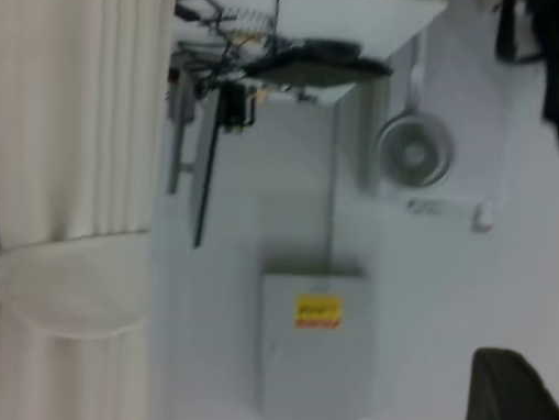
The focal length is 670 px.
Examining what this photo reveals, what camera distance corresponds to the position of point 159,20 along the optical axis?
0.75 m

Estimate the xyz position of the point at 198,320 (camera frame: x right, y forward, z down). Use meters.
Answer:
(-0.417, 3.438, 0.568)

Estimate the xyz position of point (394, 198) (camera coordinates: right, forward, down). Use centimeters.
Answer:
(57.8, 334.4, -5.8)

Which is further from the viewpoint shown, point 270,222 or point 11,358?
point 270,222

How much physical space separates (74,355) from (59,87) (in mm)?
276

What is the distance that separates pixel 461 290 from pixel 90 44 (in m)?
2.95

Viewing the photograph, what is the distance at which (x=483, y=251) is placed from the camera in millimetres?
3342

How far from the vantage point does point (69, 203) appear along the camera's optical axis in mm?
699

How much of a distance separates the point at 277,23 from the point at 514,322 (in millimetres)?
2483

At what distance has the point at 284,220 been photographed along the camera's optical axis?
3379 millimetres

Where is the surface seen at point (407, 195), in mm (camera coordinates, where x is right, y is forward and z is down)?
(643, 3338, -74)

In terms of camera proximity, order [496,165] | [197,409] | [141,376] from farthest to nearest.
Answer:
1. [197,409]
2. [496,165]
3. [141,376]

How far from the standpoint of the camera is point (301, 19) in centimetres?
135.4

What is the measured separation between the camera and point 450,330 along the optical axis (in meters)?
3.38

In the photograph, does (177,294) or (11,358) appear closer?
(11,358)

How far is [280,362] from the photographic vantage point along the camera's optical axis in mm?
3411

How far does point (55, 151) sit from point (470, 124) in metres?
2.64

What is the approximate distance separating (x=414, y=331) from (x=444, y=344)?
16.3 cm

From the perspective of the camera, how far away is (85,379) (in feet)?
2.32

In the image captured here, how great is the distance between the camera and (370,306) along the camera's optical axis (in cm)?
337.3

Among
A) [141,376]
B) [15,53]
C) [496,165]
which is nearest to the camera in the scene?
[15,53]

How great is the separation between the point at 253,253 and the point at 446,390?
120.5 cm
